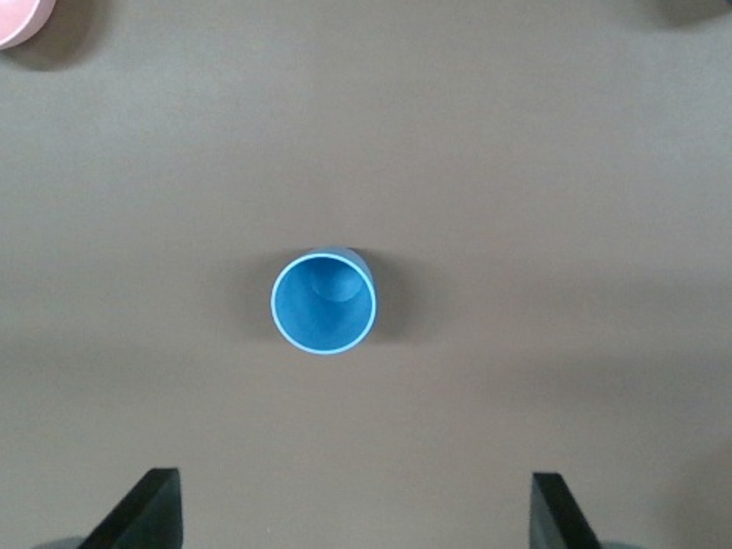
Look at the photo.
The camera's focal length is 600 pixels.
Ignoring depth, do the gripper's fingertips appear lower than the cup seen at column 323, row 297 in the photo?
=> Yes.
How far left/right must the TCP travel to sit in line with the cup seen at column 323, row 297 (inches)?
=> Best guess: 2.2 in left.
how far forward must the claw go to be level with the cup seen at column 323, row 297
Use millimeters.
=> Approx. 383 mm.
